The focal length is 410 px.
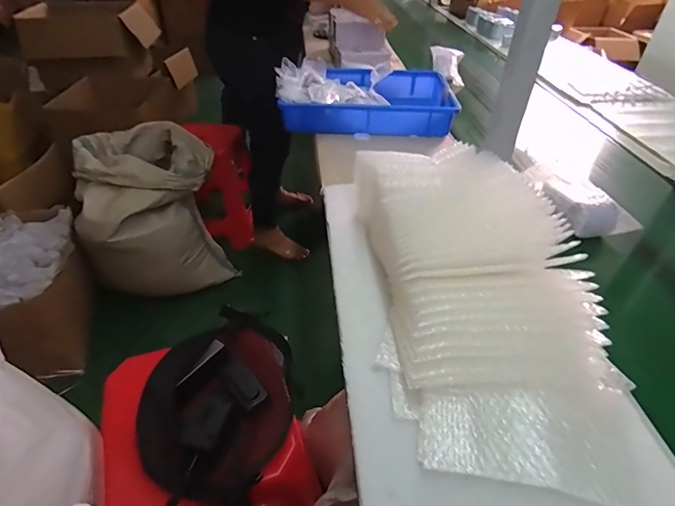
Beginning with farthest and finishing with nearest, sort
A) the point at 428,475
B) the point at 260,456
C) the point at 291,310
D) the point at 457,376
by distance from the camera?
the point at 291,310, the point at 260,456, the point at 457,376, the point at 428,475

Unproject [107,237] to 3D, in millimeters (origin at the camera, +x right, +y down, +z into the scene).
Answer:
(-715, -48, 1279)

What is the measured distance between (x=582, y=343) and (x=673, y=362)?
31.00 inches

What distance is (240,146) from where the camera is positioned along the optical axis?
68.30 inches

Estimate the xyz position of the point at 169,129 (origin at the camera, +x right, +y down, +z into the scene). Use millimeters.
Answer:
(-604, -443, 1480)

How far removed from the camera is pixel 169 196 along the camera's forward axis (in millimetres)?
1370

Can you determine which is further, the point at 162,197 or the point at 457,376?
the point at 162,197

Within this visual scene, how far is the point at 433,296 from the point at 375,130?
632 mm

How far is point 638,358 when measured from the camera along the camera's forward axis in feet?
3.510

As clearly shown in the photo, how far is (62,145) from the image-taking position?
1.594 metres

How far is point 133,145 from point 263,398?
3.967ft

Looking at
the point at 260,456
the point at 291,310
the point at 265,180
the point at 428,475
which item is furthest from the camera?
the point at 265,180

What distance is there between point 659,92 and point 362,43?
90.0cm

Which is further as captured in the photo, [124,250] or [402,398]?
[124,250]

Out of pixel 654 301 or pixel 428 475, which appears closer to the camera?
pixel 428 475

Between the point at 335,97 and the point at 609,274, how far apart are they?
2.615 feet

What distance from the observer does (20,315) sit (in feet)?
3.718

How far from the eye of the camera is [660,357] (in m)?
1.027

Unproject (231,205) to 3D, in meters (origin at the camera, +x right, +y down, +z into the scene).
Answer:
(-0.479, -0.212, 1.850)

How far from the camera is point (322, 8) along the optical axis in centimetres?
191.1

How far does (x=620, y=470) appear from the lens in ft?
1.306

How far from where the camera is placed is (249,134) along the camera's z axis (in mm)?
1713

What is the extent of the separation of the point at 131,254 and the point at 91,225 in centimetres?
14.8
